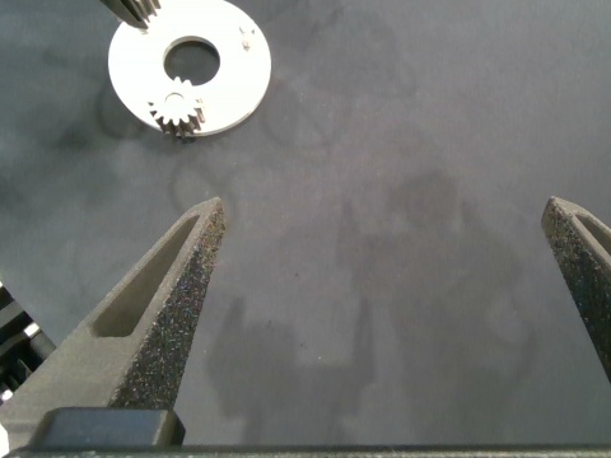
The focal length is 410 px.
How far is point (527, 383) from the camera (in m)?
0.362
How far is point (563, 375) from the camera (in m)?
0.368
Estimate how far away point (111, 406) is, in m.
0.067
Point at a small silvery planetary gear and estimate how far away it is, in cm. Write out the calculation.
Pixel: (177, 110)
Edge pixels: (166, 91), (194, 134)
Apparent size = √((194 − 166)² + (134 − 91)²) = 51 px
Physical size ≈ 4.4 cm
Depth = focal length × physical size ÷ apparent size = 410 × 4.4 ÷ 51 = 35.4 cm
